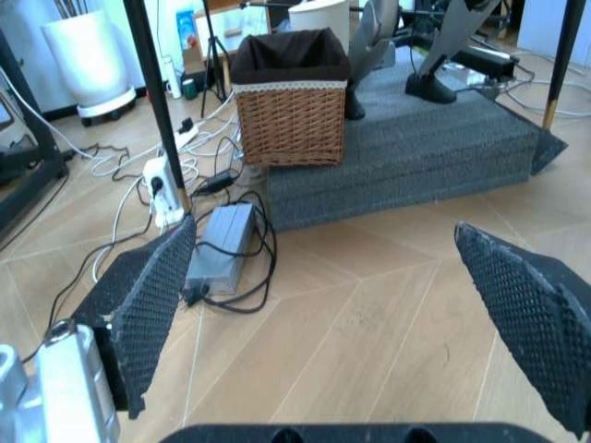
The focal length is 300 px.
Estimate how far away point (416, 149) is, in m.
0.88
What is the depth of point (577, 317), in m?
0.08
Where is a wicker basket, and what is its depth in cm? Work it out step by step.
Pixel: (292, 126)
Edge pixels: (241, 125), (343, 122)
Size in pixels = sqrt((343 - 241)**2 + (125 - 122)**2) = 102 px
Physical size ~ 28.7 cm
Depth = focal length * physical size / size in pixels = 300 * 28.7 / 102 = 84.4 cm
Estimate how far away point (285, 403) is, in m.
0.57
